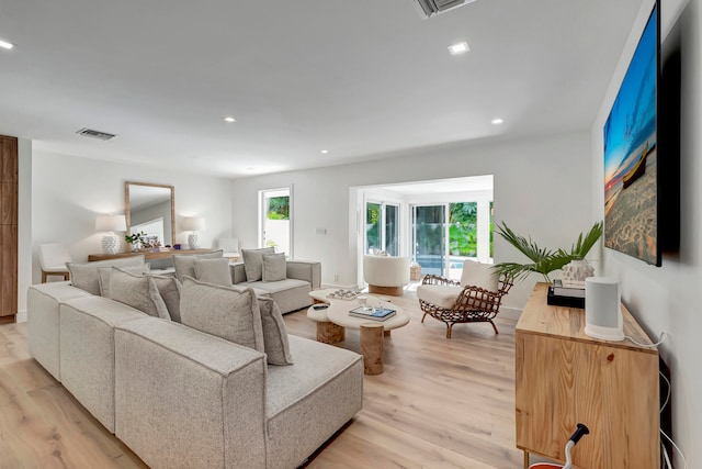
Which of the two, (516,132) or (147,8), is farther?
(516,132)

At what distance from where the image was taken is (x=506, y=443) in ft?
5.91

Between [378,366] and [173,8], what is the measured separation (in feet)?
8.98

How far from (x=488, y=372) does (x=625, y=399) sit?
4.72ft

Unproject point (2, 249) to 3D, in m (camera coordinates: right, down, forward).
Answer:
(-4.29, 0.19, 3.90)

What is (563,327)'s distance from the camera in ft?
5.16

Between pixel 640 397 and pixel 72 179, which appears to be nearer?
pixel 640 397

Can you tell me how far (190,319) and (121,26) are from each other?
1703 mm

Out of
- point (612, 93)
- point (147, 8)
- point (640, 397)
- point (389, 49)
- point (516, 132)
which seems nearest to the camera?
point (640, 397)

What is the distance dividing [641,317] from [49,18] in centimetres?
361

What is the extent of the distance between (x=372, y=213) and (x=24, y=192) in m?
5.49

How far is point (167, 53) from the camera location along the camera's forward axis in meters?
2.08

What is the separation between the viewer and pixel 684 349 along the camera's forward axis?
45.8 inches

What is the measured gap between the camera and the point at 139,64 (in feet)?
7.25

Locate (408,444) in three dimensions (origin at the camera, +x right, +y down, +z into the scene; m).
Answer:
(0.32, 1.18, 1.78)

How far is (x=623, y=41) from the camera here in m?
1.94

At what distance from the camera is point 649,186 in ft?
4.17

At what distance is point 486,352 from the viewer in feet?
10.2

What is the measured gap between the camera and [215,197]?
702 cm

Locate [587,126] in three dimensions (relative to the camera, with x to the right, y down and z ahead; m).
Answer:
(2.65, -1.21, 3.55)

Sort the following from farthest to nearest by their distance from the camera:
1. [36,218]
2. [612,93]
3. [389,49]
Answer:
[36,218]
[612,93]
[389,49]

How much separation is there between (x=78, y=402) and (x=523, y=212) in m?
4.76

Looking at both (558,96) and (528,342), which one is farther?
(558,96)
